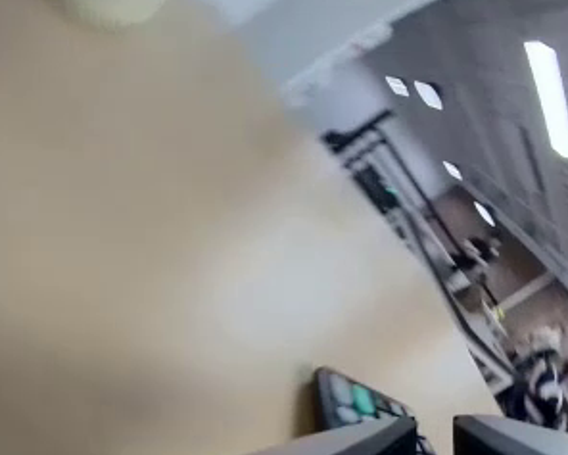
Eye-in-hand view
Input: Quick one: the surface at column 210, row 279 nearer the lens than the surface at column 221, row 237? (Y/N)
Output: Y
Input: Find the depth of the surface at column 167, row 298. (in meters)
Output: around 0.16m
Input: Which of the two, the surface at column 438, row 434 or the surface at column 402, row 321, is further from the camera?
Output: the surface at column 402, row 321
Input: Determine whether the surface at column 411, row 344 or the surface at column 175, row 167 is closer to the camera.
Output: the surface at column 175, row 167
